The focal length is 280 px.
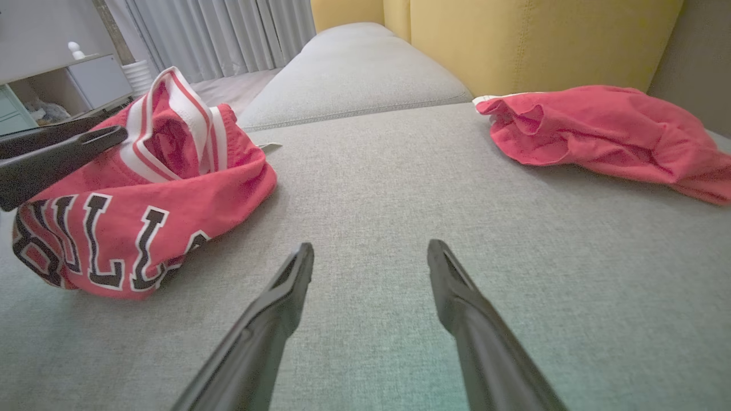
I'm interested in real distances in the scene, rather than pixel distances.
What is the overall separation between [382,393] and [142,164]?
0.693 ft

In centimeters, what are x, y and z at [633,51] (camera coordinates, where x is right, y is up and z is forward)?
(48.3, 32.2, 48.0)

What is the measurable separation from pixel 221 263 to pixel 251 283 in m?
0.03

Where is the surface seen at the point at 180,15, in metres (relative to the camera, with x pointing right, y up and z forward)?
(-2.050, 2.359, 2.995)

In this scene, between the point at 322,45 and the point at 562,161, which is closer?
the point at 562,161

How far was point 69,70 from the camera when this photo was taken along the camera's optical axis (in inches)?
75.73

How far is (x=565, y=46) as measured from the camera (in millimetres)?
477

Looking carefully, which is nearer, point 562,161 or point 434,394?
point 434,394

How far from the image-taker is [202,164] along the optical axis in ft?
0.69

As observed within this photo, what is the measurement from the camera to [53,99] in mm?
2014

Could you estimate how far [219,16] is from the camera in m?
3.03

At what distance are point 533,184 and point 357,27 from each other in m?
2.20

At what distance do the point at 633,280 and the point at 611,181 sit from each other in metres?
0.10

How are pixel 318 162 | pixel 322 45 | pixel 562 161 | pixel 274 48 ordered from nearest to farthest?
pixel 562 161 < pixel 318 162 < pixel 322 45 < pixel 274 48

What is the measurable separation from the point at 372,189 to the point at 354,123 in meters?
0.19

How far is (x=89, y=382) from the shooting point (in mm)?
154

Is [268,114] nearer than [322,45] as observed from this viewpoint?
Yes

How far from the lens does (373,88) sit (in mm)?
618

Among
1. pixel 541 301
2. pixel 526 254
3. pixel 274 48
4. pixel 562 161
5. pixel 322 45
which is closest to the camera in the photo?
pixel 541 301

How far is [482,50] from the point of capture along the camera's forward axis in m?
0.59

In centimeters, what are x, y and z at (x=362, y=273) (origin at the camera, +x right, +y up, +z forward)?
(-0.2, -2.9, 18.1)

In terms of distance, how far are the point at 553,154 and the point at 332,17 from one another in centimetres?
282.0

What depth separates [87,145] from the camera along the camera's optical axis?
0.565 feet
